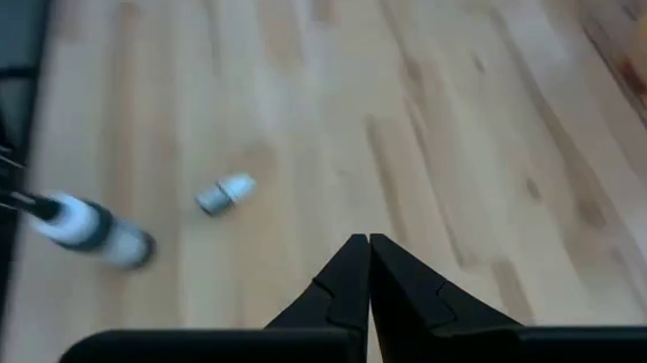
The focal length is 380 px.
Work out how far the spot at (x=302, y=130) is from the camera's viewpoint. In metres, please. I'd say 0.36 m.
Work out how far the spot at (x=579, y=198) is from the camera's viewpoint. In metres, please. I'd say 0.31 m.
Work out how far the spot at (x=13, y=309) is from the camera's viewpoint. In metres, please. I'd say 0.31 m.
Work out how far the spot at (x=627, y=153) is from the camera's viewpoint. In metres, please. I'd say 0.33 m.
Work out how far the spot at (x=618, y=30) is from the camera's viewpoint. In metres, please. I'd say 0.38 m.
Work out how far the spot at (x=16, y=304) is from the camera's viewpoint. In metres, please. I'd say 0.31 m.
